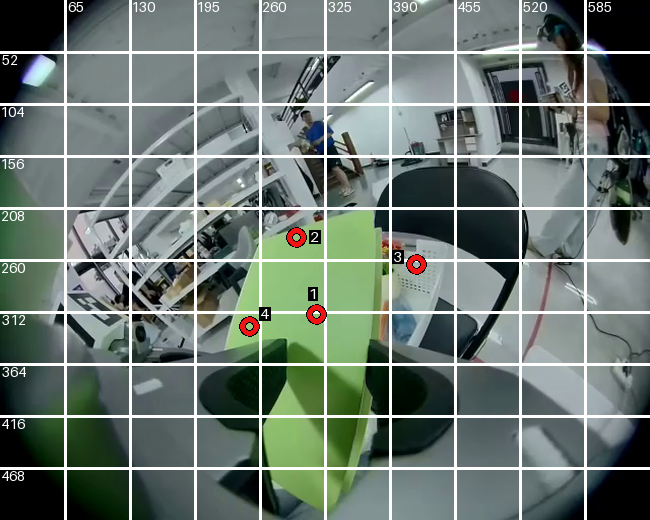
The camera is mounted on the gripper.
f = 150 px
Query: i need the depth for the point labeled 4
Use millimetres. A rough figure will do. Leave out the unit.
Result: 112
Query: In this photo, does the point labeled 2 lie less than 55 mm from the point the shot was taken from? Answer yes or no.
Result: no
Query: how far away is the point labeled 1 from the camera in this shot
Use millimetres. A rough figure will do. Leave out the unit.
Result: 87
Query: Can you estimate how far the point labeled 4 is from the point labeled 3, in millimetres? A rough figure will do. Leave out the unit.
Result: 461
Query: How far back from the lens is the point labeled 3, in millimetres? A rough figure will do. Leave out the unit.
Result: 422
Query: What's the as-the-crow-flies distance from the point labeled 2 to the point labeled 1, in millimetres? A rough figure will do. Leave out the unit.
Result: 72
